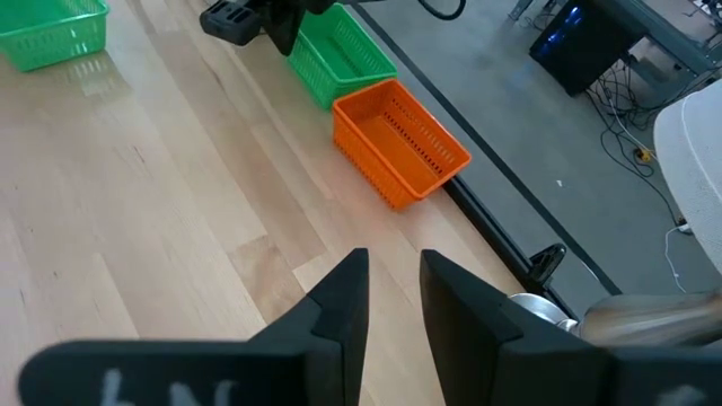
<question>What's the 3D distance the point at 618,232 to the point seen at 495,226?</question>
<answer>~185.5 centimetres</answer>
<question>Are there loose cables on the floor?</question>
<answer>Yes, there are.</answer>
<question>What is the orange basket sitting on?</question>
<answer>The orange basket is sitting on a light wooden tabletop.</answer>
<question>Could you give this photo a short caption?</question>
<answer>A robot gripper's view of colourful plastic baskets on a wooden work table.</answer>
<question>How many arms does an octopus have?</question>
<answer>Eight arms</answer>
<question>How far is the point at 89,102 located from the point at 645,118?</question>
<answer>~308.7 centimetres</answer>
